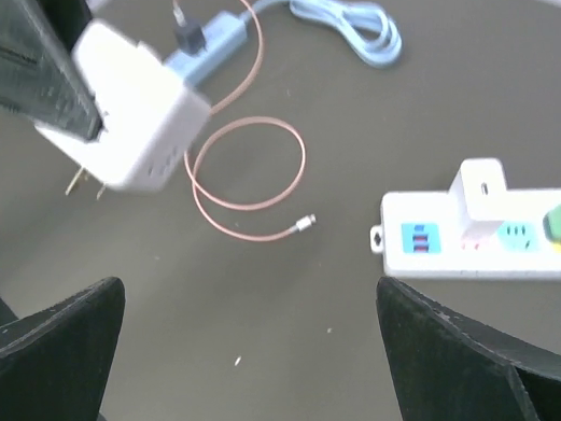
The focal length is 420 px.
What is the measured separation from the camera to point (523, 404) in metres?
0.069

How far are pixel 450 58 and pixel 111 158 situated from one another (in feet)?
1.558

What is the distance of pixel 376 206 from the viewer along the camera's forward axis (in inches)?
17.58

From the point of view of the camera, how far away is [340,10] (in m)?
0.552

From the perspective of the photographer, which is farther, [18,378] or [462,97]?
[462,97]

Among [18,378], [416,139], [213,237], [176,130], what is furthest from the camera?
[416,139]

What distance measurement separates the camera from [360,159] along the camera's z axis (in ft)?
1.562

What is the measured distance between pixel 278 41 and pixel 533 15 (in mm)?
321

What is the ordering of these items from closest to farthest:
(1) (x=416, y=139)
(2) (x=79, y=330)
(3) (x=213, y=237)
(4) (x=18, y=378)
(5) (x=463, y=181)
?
(4) (x=18, y=378), (2) (x=79, y=330), (5) (x=463, y=181), (3) (x=213, y=237), (1) (x=416, y=139)

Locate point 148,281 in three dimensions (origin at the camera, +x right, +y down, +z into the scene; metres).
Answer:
(-0.139, 0.075, 0.435)

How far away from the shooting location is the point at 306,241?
43.6cm

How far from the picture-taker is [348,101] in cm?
51.8

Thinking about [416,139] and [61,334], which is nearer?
[61,334]

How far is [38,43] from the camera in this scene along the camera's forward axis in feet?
0.556

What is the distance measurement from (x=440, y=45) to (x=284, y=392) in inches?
17.79

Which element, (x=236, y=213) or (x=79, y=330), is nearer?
(x=79, y=330)

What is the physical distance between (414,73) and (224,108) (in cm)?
23.6

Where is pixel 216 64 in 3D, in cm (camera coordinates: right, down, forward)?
(-8.5, -19.5, 56.6)

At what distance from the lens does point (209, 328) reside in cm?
40.4

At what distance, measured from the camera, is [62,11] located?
0.230 metres

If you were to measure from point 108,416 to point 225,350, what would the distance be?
0.124 meters

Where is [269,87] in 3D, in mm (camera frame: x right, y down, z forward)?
(-14, -156, 544)

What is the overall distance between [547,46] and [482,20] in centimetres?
8.3
